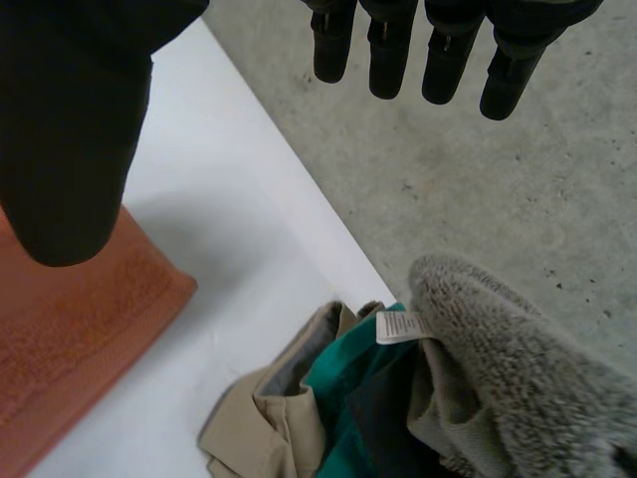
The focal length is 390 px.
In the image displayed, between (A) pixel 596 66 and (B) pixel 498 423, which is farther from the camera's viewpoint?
(A) pixel 596 66

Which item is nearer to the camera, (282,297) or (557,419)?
(557,419)

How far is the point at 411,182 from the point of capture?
55.6 centimetres

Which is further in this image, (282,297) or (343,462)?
(282,297)

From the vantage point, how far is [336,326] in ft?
1.106

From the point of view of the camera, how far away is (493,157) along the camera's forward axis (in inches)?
20.43

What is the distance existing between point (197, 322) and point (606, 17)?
21.32 inches

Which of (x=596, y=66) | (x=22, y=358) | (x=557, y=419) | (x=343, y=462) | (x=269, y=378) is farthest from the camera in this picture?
(x=596, y=66)

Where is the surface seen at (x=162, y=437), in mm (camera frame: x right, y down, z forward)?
(-73, 97, 186)

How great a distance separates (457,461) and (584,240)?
0.490m

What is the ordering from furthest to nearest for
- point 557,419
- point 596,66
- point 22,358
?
point 596,66
point 22,358
point 557,419

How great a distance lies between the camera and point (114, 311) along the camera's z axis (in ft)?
0.660

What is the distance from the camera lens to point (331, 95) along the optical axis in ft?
1.792

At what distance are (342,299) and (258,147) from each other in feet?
0.678

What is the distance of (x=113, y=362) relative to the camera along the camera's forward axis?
0.186 m

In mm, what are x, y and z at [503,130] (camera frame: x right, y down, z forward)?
(244, -136, 506)

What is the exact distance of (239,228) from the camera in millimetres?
342

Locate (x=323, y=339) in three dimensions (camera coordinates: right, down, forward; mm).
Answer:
(7, 82, 310)

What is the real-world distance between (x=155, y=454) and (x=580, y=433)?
0.170m

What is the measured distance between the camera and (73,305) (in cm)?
18.4

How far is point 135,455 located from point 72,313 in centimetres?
7.1

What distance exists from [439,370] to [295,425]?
8.4 cm

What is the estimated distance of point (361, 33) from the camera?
1.682 feet
